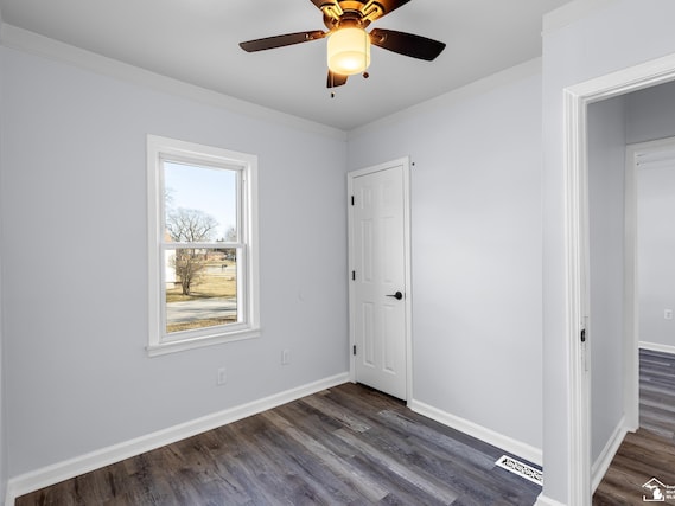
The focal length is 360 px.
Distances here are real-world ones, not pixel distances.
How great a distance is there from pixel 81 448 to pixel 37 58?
2.42 metres

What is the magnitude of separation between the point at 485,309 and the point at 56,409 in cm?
294

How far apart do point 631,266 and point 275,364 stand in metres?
3.00

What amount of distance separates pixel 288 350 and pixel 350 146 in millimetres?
2183

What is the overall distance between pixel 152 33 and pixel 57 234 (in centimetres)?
134

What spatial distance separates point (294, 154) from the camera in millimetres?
3410

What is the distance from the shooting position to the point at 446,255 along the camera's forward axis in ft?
9.84

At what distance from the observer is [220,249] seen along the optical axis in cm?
301

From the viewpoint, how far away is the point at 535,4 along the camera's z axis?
1937 millimetres

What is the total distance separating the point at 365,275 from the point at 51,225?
259 cm

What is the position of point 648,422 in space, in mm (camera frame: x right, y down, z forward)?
(2509, 1374, 3028)

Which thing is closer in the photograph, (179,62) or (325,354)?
(179,62)

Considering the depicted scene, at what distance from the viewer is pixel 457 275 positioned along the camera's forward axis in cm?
292

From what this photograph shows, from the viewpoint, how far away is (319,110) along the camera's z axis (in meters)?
3.25

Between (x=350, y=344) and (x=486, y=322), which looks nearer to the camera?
(x=486, y=322)

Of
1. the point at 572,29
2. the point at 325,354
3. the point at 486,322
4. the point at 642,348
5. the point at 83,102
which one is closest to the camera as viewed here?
the point at 572,29

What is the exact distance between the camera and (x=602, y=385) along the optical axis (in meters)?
2.44

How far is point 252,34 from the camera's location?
212cm

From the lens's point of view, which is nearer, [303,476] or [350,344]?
[303,476]

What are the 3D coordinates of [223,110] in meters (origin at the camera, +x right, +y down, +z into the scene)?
(-0.94, -1.17, 2.92)

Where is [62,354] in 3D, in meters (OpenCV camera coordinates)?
(-1.70, 0.63, 2.16)

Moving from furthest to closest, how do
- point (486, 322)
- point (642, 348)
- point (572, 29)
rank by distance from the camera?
point (642, 348) > point (486, 322) > point (572, 29)

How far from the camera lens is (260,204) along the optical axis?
124 inches
